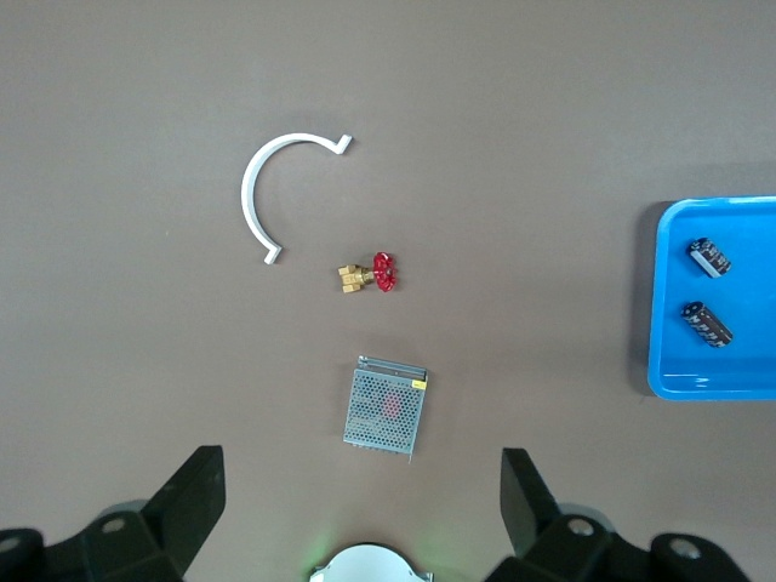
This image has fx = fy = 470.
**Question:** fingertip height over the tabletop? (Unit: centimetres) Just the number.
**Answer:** 48.9

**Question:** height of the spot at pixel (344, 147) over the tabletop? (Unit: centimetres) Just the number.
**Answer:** 1.7

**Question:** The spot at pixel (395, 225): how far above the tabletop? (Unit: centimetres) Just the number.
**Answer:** 0.0

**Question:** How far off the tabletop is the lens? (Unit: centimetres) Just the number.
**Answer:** 63.8

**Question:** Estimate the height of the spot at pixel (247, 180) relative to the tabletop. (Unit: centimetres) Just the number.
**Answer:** 2.3

